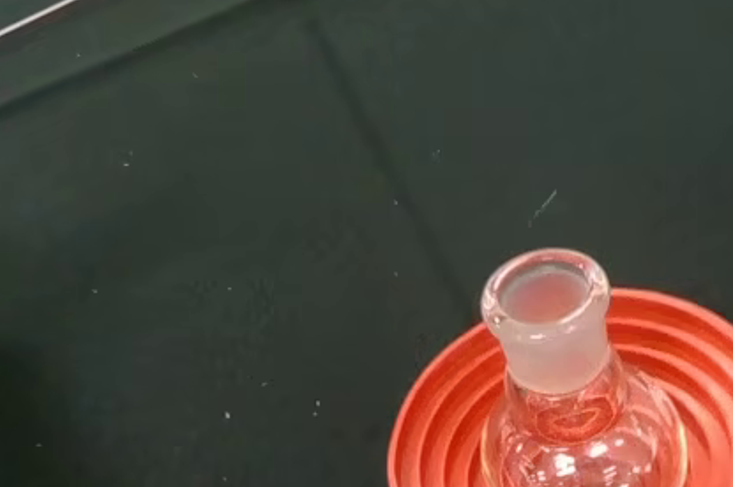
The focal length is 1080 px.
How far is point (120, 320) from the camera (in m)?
0.396
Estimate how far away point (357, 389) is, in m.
0.347
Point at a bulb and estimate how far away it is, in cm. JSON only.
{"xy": [585, 463], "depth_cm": 24.5}
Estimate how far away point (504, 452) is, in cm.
25.4
